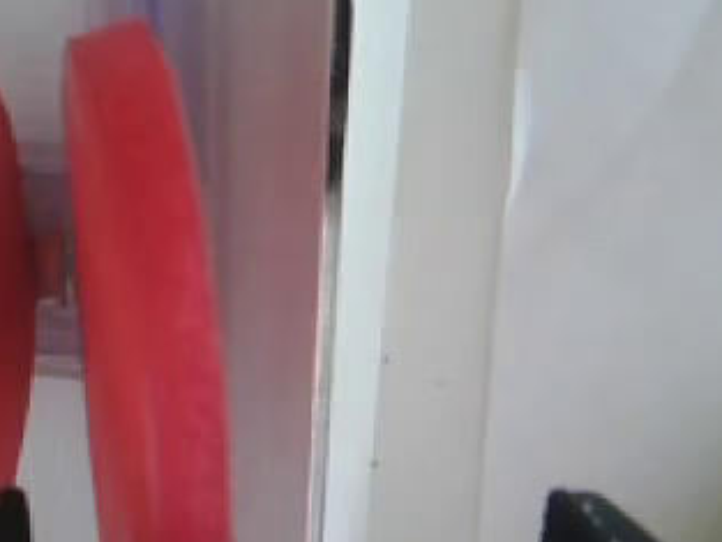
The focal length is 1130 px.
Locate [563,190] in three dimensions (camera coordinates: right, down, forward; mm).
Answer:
(30, -12, 172)

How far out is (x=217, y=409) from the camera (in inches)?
3.81

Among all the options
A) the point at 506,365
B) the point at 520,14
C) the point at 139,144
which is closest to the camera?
the point at 139,144

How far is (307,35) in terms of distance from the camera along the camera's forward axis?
6.37 inches

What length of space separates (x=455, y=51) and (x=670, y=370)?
0.205ft

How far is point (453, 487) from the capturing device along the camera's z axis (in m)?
0.19

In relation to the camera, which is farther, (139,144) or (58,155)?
(58,155)

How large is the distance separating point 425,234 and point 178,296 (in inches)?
3.28

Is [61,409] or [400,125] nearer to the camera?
[400,125]

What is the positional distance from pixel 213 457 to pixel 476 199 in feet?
0.28

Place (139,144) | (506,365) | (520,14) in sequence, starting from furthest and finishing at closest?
(506,365)
(520,14)
(139,144)

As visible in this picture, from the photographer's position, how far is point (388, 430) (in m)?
0.19

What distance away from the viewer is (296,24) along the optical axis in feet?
0.53

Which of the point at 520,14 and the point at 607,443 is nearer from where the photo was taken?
the point at 520,14

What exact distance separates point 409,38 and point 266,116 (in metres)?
0.02

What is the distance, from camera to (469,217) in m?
0.17

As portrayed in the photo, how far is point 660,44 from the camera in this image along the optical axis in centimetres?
16.3

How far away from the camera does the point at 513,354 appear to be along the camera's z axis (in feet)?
0.60

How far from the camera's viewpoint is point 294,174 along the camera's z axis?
17.0 cm

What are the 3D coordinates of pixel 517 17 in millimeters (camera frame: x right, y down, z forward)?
(22, -36, 162)

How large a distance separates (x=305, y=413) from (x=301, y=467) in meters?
0.01

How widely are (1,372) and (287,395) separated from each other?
0.160 feet

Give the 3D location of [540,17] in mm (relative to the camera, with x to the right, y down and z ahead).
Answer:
(25, -36, 162)
